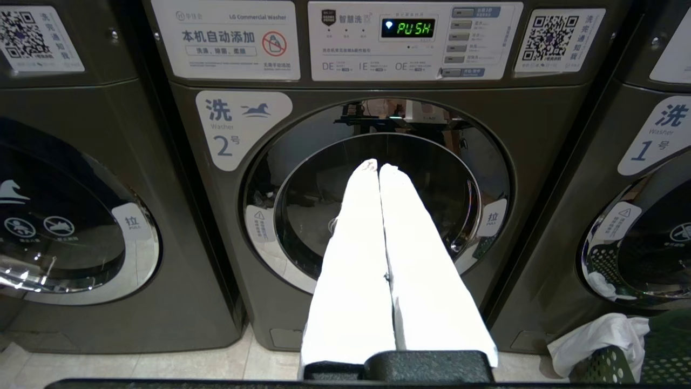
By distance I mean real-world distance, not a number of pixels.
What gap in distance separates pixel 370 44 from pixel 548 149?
0.376 meters

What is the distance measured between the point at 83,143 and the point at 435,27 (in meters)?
0.589

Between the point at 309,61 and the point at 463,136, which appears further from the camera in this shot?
the point at 463,136

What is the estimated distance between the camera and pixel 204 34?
1.553ft

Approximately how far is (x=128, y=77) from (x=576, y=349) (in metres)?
1.139

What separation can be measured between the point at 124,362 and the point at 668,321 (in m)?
1.493

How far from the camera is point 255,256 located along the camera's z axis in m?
0.782

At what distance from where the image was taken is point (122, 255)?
0.784 m

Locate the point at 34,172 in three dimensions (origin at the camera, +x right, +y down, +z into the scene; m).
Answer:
(-0.570, -0.047, 0.639)

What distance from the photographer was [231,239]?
76.1 centimetres

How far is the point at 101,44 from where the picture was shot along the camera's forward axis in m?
0.498

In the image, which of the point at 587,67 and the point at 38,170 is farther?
the point at 38,170

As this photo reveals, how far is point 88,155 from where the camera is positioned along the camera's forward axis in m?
0.608

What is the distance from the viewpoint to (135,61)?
1.747ft

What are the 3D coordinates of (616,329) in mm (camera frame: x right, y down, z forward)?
(627, 304, 821)

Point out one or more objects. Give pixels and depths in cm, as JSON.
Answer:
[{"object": "basket", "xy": [666, 353], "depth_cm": 91.9}]

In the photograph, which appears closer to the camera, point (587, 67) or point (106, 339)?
point (587, 67)

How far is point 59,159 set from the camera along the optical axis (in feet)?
2.016
